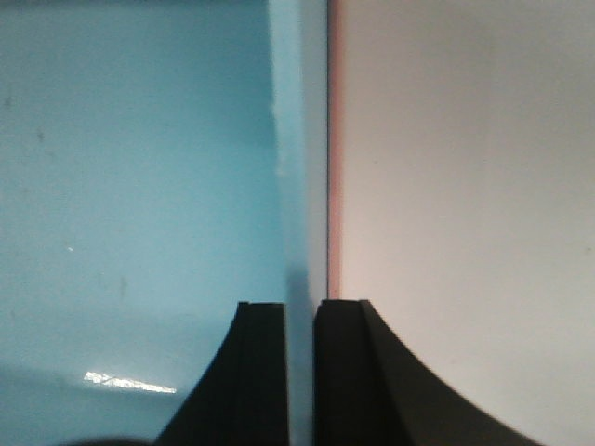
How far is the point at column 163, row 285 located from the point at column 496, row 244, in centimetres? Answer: 16.6 cm or so.
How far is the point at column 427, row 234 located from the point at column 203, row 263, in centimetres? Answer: 11.6 cm or so.
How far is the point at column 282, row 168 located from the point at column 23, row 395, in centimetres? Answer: 18.3 cm or so.
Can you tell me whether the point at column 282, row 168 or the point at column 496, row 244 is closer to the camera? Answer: The point at column 282, row 168 sits closer.
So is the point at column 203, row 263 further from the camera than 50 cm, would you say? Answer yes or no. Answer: no
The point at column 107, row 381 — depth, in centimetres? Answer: Estimated at 23.9 cm.
